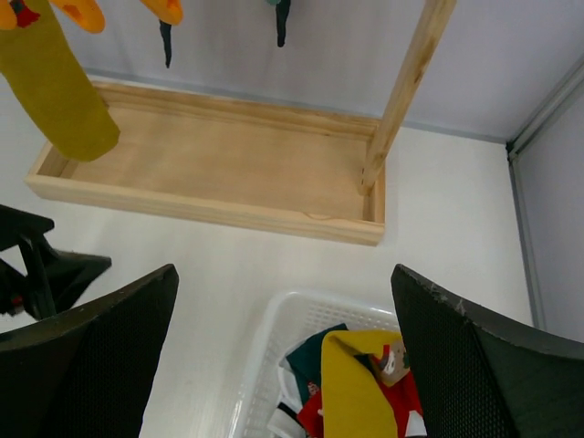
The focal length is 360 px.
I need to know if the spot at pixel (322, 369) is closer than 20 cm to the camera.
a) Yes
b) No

b

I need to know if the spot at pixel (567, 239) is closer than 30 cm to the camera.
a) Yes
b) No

b

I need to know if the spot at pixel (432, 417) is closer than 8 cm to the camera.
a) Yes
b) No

b

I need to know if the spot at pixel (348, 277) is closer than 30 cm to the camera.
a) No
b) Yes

a

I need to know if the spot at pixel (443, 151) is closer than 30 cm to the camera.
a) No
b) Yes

a

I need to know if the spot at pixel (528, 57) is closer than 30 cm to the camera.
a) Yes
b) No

b

